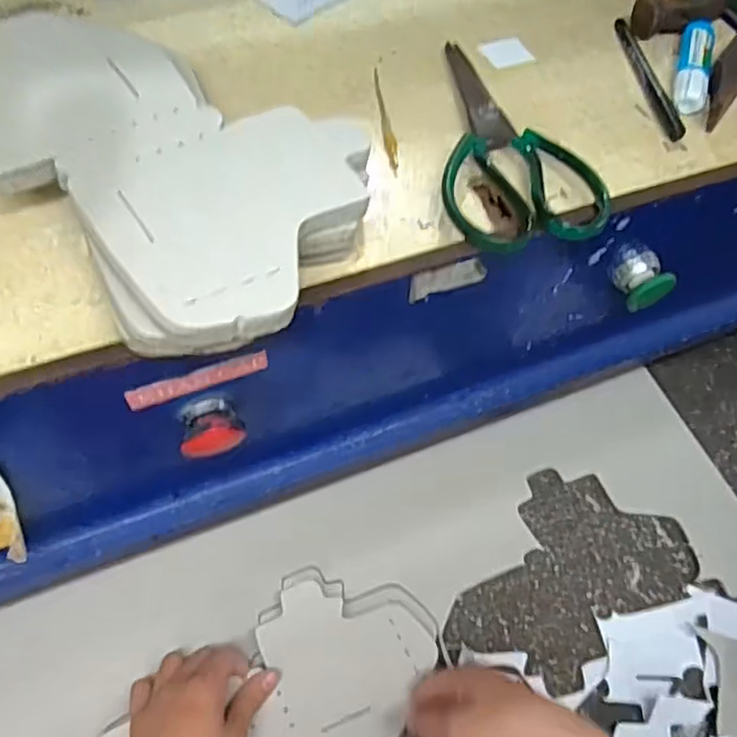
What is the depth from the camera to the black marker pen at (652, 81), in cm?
49.4
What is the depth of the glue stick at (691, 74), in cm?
49.9
